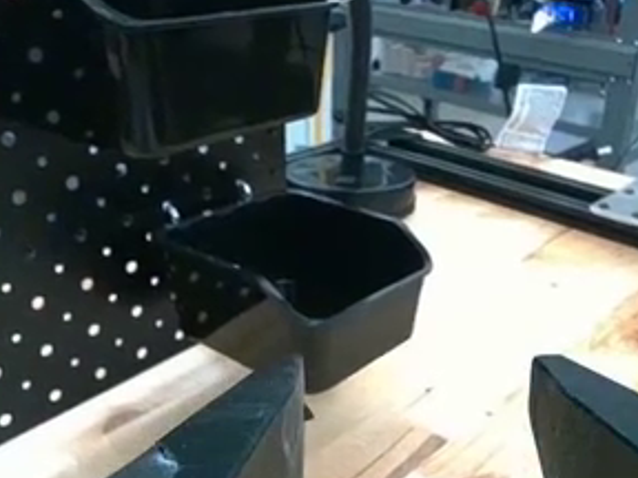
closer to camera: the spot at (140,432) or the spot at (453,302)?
the spot at (140,432)
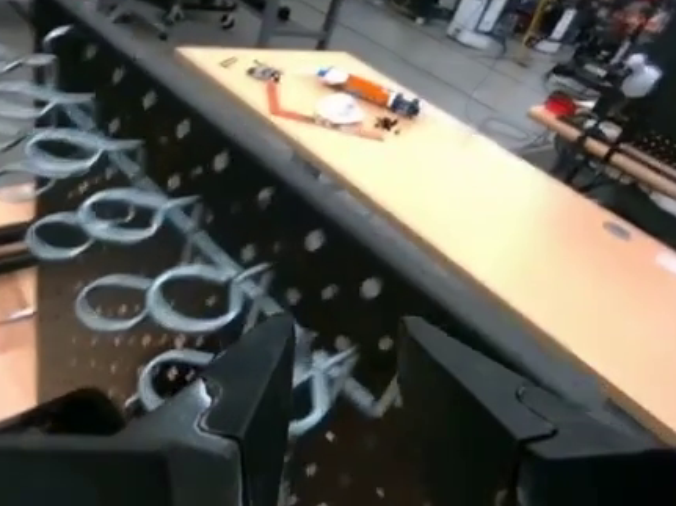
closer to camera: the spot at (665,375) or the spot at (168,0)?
the spot at (665,375)
